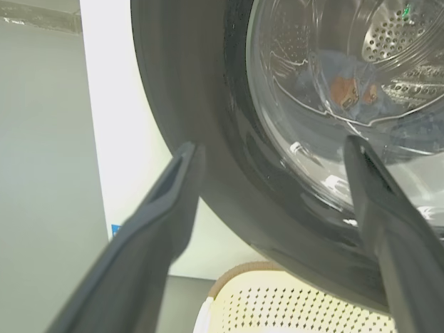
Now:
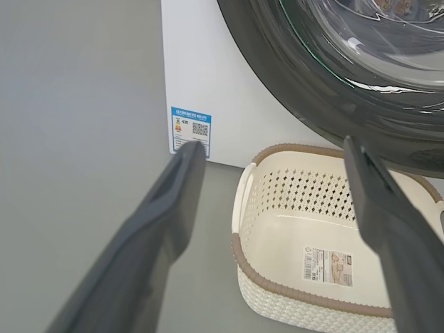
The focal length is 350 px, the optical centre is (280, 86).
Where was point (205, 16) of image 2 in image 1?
[147, 133]
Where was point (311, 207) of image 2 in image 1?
[279, 321]
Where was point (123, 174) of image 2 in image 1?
[56, 299]
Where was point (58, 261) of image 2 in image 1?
out of view
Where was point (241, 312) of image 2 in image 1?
out of view
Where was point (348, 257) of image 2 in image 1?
out of view
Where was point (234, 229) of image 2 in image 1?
out of view
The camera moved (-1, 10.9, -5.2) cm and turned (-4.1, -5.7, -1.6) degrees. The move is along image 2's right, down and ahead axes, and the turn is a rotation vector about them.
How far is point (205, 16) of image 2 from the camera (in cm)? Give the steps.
In image 1: (147, 133)
Lens distortion: small
With the camera's turn undone = (147, 133) rotated by (4.1, 5.7, 1.6) degrees = (185, 103)
Parallax in y = 103 - 16 = 87 px
Pixels from centre = 103 - 86 = 17 px
Depth = (focal length * move down - pixels from centre * move ahead) / parallax = (350 * 10.9 - 17 * (-5.2)) / 87 = (3815 - (-88.4)) / 87 = 3903.4 / 87 = 44.9 cm
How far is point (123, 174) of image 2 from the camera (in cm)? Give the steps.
In image 1: (56, 299)
Lens distortion: too large to triangulate
Depth by eye: about 58.2 cm
